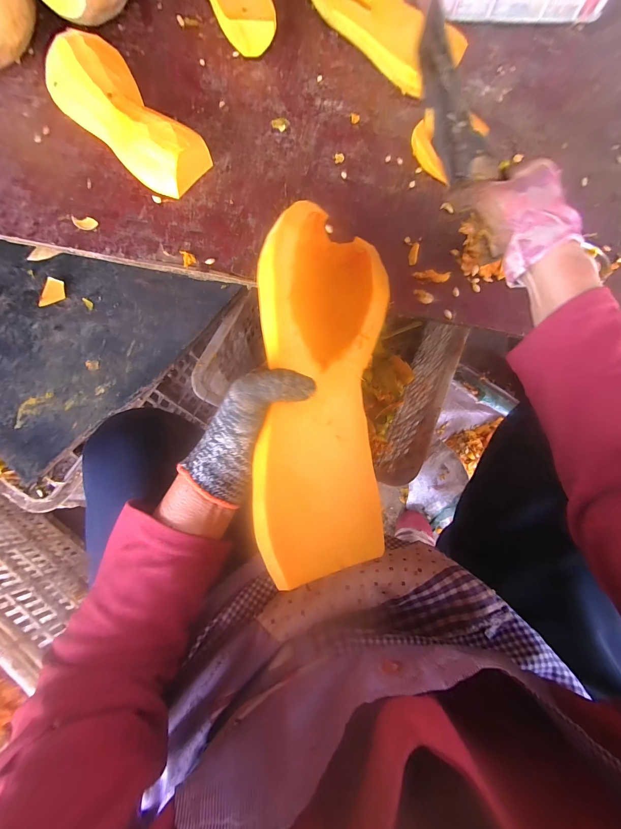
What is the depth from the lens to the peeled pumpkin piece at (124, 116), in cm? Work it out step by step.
Edges: (52, 41), (194, 184)
Real size across the line of sight ~ 29.0 cm
Apparent size = sqrt((194 - 52)**2 + (184 - 41)**2) = 202 px
Focal length ~ 300 px
Depth = focal length * real size / apparent size = 300 * 29.0 / 202 = 43.1 cm
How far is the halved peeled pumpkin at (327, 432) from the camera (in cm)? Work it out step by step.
Edges: (305, 200), (297, 588)
Real size across the line of sight ~ 35.1 cm
Apparent size = sqrt((305 - 297)**2 + (588 - 200)**2) = 388 px
Depth = focal length * real size / apparent size = 300 * 35.1 / 388 = 27.1 cm
